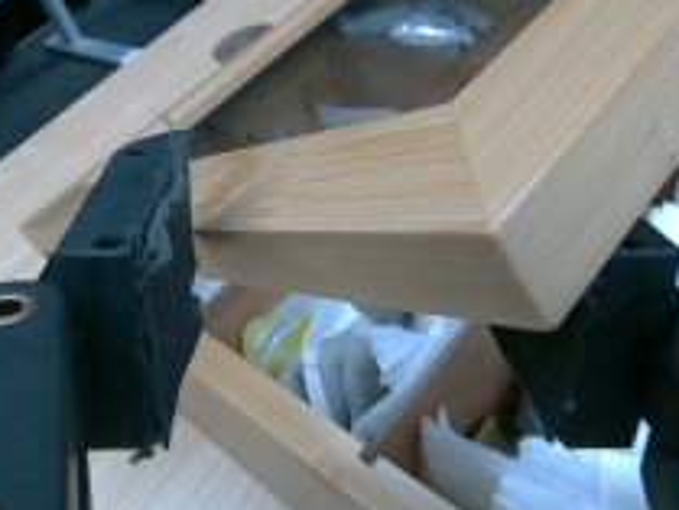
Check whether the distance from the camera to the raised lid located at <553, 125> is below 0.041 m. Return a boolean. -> False
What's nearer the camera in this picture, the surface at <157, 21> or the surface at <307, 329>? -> That would be the surface at <307, 329>.
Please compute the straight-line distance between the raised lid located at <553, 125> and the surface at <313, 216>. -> It's about 0.033 m.
